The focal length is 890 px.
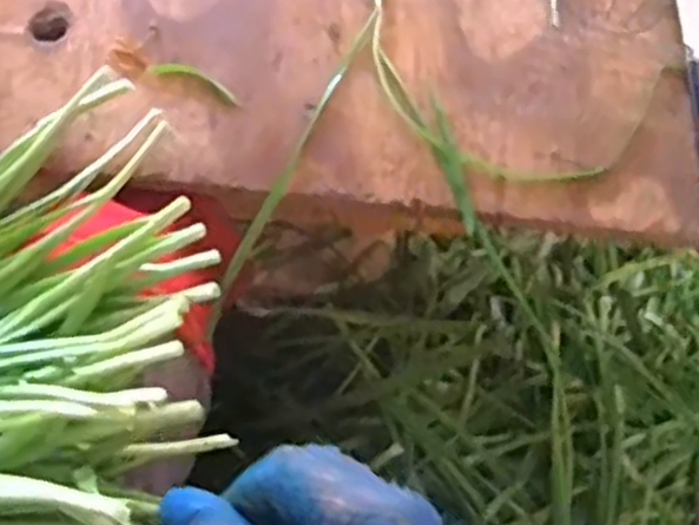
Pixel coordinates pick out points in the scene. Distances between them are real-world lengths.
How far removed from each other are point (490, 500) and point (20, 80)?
1.162 feet

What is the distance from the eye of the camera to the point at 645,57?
1.580ft

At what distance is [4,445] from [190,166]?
0.169 m

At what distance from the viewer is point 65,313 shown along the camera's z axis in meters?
0.370

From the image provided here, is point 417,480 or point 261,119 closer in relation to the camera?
point 261,119

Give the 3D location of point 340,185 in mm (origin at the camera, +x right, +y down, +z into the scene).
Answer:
(-5, -39, 450)

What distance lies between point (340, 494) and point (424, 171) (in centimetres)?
19.5

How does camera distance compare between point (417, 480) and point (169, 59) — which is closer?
point (169, 59)

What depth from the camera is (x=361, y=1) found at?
485 millimetres

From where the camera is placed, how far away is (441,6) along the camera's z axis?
0.487m

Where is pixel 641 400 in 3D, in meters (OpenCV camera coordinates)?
(0.212, 0.099, 0.647)

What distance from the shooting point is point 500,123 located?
0.460 m

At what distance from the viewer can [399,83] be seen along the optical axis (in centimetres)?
46.3

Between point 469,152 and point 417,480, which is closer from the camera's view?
point 469,152

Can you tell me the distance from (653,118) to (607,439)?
223 mm

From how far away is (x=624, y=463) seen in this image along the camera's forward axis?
1.885 feet

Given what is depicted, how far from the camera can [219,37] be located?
0.473 m

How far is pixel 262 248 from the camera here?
636 mm

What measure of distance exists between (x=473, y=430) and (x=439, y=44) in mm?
245

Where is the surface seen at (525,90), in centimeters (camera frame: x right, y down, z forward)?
(9.4, -9.2, 46.6)

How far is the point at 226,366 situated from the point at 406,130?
9.35 inches
